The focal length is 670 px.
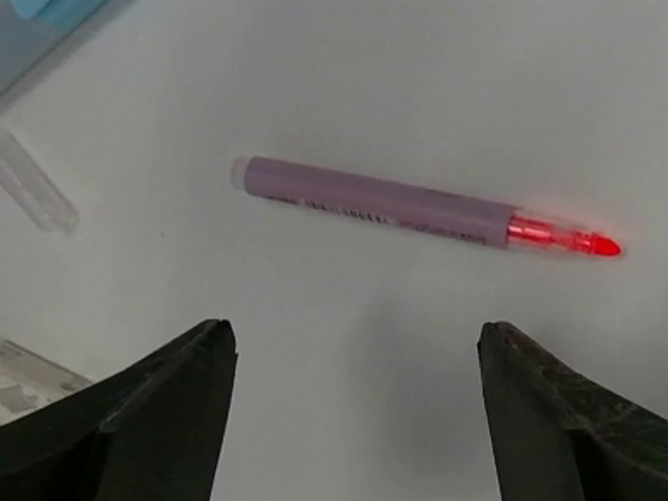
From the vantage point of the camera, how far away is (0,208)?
0.851 feet

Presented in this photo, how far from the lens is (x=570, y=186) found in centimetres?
15.6

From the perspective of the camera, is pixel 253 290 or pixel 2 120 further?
pixel 2 120

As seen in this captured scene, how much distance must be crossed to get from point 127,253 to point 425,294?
0.109 meters

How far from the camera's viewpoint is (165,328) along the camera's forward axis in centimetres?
23.8

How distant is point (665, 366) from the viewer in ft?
0.518

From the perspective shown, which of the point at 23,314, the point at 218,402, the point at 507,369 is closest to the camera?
the point at 507,369

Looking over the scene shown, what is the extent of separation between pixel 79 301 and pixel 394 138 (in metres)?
0.145

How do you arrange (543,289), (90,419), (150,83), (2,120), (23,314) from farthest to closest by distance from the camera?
1. (23,314)
2. (2,120)
3. (150,83)
4. (543,289)
5. (90,419)

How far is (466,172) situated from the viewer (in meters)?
0.167

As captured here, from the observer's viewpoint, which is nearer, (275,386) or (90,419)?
(90,419)

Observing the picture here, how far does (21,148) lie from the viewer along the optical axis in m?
0.243

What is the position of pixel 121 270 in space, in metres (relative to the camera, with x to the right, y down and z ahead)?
(-0.074, 0.007, 0.239)

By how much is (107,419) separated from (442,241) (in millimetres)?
106

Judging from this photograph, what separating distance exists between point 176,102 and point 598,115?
0.121 metres

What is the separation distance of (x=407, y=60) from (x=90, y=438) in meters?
0.118

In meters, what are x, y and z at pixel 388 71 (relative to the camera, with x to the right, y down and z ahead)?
(0.014, -0.045, 0.169)

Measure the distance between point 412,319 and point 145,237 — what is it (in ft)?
0.318

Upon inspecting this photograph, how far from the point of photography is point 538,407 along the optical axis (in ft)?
0.310

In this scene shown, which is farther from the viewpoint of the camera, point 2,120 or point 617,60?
point 2,120

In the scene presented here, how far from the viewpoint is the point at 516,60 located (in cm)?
15.3

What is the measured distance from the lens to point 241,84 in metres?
0.191

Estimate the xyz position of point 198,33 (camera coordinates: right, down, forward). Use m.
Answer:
(-0.038, -0.061, 0.193)
